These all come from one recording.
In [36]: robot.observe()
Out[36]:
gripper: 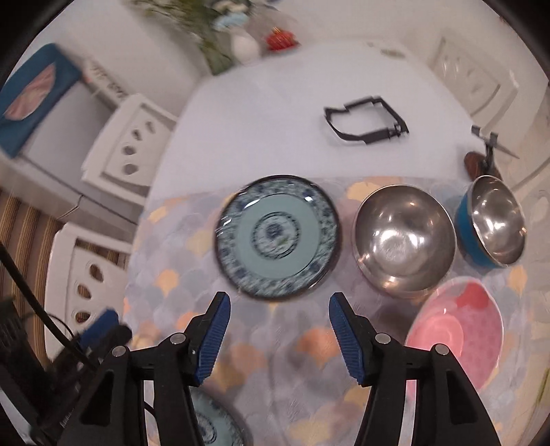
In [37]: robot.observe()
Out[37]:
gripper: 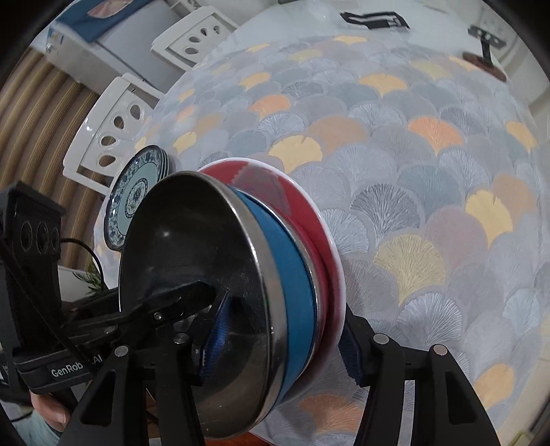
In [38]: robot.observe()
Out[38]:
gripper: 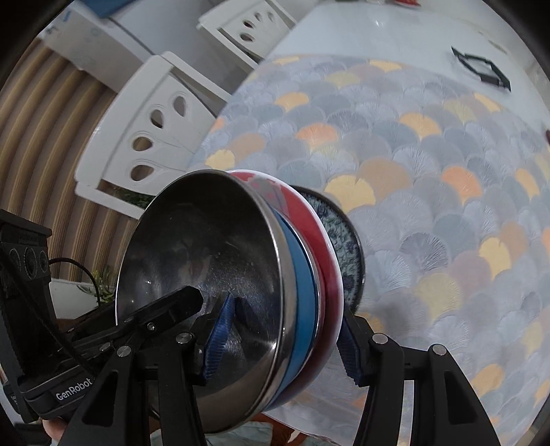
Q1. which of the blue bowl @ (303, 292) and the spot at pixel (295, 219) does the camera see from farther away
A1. the spot at pixel (295, 219)

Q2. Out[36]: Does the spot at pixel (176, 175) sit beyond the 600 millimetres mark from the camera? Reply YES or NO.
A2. NO

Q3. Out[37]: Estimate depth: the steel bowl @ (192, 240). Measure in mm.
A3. 119 millimetres

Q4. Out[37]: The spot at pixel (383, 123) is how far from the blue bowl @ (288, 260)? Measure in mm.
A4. 176 millimetres

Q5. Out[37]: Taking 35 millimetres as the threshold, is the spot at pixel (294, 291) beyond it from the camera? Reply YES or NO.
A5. YES

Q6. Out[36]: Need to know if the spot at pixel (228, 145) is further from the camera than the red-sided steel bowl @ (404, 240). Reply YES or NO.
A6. YES

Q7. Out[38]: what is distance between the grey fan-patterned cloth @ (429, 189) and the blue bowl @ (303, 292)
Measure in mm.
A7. 200 millimetres

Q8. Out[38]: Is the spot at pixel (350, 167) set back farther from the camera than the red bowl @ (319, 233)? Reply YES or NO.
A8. YES

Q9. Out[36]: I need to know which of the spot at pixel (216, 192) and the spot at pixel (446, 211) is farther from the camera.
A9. the spot at pixel (216, 192)

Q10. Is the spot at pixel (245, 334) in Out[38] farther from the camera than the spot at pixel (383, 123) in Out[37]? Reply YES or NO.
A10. NO

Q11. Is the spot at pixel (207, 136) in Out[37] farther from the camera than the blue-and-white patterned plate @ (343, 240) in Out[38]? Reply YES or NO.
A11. YES

